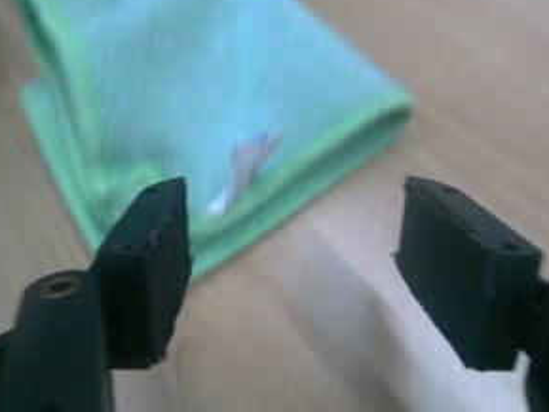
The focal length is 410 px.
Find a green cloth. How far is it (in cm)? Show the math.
Pixel: (190, 61)
Opposite edges: (54, 172), (298, 1)
Apparent size = sqrt((298 - 54)**2 + (172 - 1)**2) = 298 px
Actual size ~ 12.8 cm
Depth = focal length * actual size / apparent size = 410 * 12.8 / 298 = 17.6 cm
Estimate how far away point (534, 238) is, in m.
0.136
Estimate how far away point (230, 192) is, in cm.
14.6
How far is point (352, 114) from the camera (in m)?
0.151
